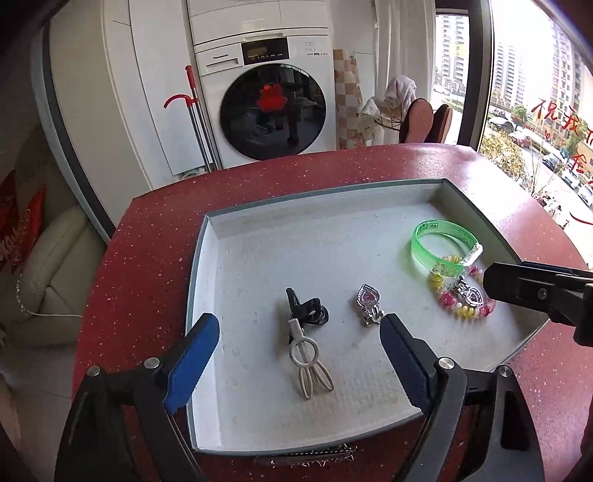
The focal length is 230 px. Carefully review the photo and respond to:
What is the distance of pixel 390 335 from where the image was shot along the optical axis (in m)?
0.095

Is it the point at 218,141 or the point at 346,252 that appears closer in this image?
the point at 346,252

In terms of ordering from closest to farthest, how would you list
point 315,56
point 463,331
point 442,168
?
point 463,331
point 442,168
point 315,56

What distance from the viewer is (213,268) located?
204 mm

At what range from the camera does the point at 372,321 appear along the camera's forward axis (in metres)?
0.158

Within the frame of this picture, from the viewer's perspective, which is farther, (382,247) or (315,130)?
(315,130)

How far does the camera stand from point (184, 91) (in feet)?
2.347

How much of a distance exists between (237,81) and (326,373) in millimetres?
1046

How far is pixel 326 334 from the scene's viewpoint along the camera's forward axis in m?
0.159

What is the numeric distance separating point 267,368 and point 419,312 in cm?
12.4

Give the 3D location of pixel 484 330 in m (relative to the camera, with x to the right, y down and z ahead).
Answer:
(0.157, 0.065, 0.138)

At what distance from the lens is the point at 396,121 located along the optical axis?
743 mm

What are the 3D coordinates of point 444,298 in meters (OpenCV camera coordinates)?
(0.122, 0.038, 0.162)

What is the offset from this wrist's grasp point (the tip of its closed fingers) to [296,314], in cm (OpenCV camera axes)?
(-0.1, 0.8, 2.4)

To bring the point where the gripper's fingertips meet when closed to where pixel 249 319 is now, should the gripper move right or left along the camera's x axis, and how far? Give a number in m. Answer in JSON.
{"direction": "left", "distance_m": 0.039}

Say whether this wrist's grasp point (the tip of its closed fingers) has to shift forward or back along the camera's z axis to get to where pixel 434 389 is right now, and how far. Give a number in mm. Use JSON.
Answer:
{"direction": "back", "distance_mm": 72}

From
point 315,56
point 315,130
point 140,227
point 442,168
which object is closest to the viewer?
point 140,227

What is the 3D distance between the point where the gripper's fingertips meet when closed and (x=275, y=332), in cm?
4.5

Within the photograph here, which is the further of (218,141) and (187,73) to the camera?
(218,141)

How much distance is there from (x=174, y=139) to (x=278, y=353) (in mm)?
1092

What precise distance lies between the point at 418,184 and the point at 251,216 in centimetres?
19.7

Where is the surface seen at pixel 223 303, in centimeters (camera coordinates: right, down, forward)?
(-6.5, 4.3, 18.5)

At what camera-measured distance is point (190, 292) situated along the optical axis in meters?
0.155

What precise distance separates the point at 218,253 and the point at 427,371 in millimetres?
208

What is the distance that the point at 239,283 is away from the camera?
0.646ft

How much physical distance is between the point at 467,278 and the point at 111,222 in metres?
1.132

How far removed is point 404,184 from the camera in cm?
23.6
